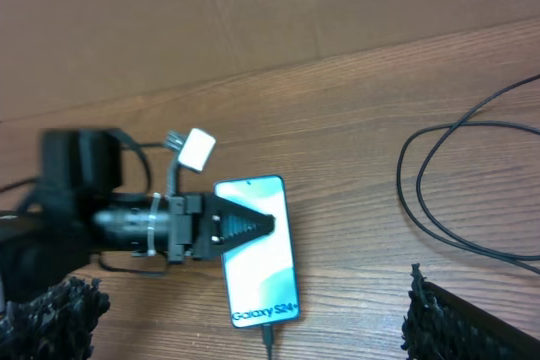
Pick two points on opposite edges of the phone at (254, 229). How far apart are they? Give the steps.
Physical span ≈ 15.7 cm
Edge pixels: (248, 178), (266, 323)
Apparent span = sqrt((266 - 248)^2 + (323 - 178)^2) = 146 px
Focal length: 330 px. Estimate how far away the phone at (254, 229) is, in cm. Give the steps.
Distance = focal length * physical span / apparent span = 330 * 15.7 / 146 = 35.5 cm
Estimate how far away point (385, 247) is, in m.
0.393
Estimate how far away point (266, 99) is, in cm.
57.8
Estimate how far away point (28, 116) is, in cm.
80.1
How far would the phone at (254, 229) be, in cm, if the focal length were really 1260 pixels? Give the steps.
Distance = focal length * physical span / apparent span = 1260 * 15.7 / 146 = 135.5 cm
